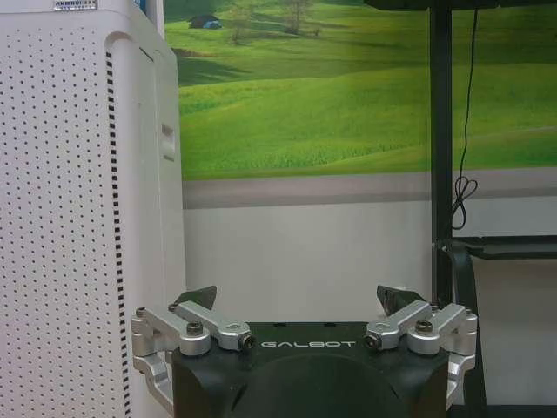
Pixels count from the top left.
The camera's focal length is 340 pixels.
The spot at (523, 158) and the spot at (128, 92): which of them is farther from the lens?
The spot at (523, 158) lies farther out.
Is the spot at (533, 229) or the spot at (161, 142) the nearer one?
It looks like the spot at (161, 142) is nearer.
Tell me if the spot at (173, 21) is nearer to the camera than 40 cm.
no
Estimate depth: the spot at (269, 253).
Its depth is about 102.9 cm.
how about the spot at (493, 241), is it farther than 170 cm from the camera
no
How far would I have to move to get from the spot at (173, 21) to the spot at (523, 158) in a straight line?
approx 109.5 cm
